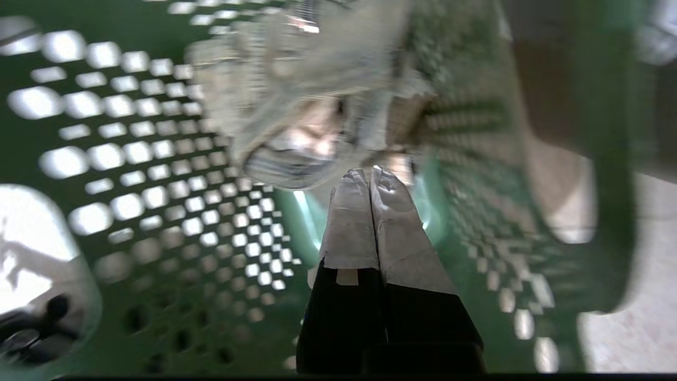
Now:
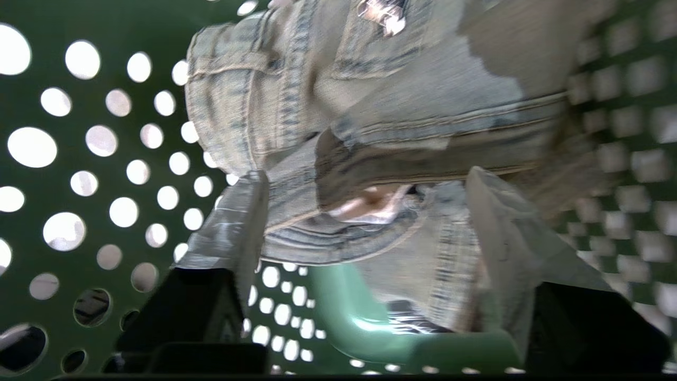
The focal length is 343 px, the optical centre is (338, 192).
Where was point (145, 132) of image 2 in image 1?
[185, 108]
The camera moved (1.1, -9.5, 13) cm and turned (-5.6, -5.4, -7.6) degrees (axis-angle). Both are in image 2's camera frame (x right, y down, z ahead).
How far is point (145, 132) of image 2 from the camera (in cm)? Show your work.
In image 1: (185, 108)
Lens distortion: small
With the camera's turn undone = (185, 108) rotated by (5.6, 5.4, 7.6) degrees = (233, 58)
Disparity in x = 233 - 145 = 88 px
Pixels from centre = 233 - 338 = -105 px
Depth = (focal length * move right - pixels from centre * move ahead) / disparity = (343 * 1.1 - (-105) * 13) / 88 = (377.3 - (-1365)) / 88 = 1742.3 / 88 = 19.8 cm
